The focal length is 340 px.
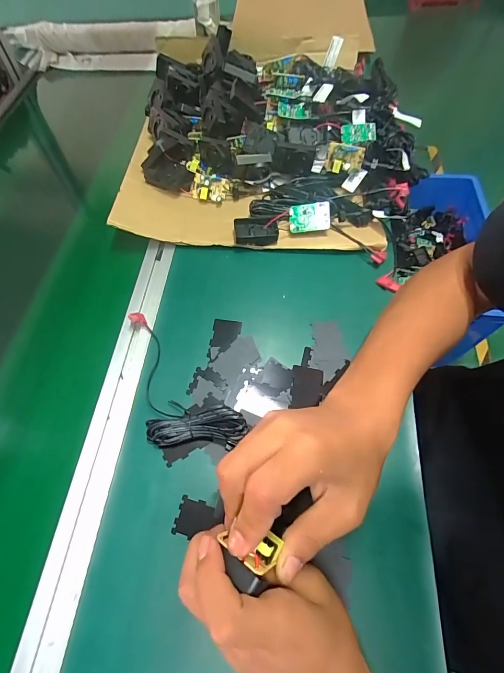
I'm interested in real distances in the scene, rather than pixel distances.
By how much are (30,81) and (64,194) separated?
253 mm

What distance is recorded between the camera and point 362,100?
516mm

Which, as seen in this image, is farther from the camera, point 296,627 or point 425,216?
point 425,216

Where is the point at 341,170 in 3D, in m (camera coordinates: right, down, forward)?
(0.127, -0.240, 0.501)

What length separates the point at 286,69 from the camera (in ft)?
1.81

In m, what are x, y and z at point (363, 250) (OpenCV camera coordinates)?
(0.145, -0.115, 0.467)

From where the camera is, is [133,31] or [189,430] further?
[133,31]

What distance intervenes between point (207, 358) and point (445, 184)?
3.622 feet

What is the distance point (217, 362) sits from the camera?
39.2cm

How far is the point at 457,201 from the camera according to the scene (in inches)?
45.42

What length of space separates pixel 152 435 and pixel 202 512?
8.6 cm

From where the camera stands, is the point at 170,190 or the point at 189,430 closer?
the point at 189,430

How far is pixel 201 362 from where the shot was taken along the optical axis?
1.298ft

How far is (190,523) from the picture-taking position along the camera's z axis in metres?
0.32

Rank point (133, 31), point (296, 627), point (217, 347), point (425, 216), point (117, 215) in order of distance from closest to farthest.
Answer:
point (296, 627)
point (217, 347)
point (117, 215)
point (133, 31)
point (425, 216)

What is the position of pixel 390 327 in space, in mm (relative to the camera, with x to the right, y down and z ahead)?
(138, -10, 360)

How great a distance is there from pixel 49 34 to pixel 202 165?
589mm

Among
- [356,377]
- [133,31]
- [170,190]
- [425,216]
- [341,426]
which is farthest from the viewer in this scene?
[425,216]

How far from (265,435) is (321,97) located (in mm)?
542

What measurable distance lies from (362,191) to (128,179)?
0.34 m

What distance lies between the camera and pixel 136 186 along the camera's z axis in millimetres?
495

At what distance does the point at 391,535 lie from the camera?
12.90 inches

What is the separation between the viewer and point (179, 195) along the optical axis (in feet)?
1.68
